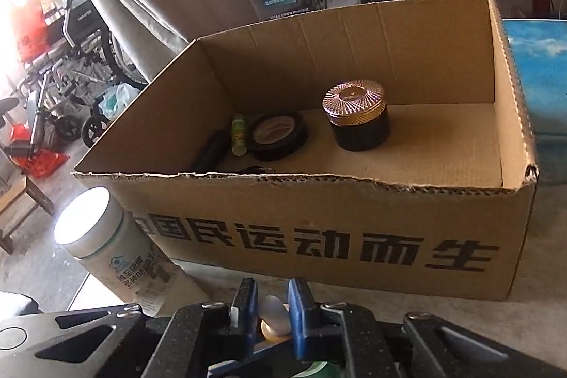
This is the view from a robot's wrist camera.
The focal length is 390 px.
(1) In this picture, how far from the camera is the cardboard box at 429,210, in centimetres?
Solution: approx. 16.9 centimetres
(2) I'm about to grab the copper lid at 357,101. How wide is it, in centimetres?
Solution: approx. 5.7 centimetres
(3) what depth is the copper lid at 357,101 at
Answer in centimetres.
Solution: approx. 33.6 centimetres
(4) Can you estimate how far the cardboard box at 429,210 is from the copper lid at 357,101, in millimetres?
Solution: approx. 191 millimetres
